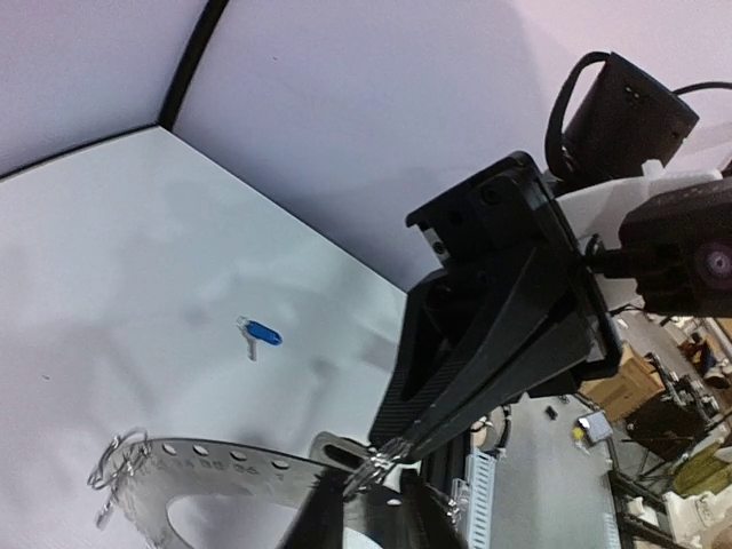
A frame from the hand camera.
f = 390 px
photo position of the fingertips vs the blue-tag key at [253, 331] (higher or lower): Lower.
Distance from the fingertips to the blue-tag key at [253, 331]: 16.2in.
